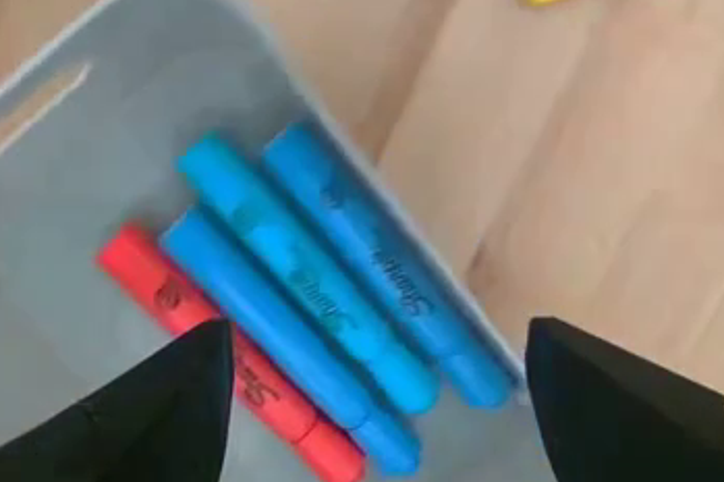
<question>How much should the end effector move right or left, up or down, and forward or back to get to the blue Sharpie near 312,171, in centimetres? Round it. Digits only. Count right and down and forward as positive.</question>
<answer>(-1, +0, +11)</answer>
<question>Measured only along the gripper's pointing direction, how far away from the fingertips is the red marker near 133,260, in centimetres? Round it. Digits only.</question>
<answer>11</answer>
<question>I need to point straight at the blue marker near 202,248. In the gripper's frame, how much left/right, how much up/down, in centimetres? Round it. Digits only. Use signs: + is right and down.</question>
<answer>(-5, +2)</answer>
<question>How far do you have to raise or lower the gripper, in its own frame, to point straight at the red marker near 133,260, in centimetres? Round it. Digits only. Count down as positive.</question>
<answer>+3</answer>
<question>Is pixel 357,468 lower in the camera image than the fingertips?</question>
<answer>yes</answer>
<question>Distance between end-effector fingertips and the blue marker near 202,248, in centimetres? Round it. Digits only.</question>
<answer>12</answer>
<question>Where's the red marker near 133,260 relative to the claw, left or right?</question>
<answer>left</answer>
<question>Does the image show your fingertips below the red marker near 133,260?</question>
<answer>yes</answer>
